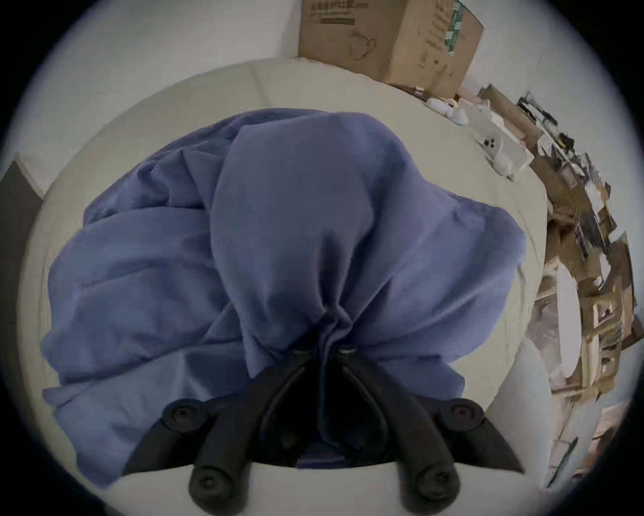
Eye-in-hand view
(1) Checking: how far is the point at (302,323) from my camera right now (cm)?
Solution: about 9.9 centimetres
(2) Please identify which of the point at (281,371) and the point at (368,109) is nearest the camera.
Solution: the point at (281,371)
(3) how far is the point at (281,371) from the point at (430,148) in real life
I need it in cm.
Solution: about 31.1 centimetres
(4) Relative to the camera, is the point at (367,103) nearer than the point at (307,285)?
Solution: no
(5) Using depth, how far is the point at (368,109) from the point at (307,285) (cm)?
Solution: about 32.0 centimetres
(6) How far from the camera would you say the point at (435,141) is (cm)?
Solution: about 23.8 centimetres
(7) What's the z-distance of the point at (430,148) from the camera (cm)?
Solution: about 22.1 centimetres
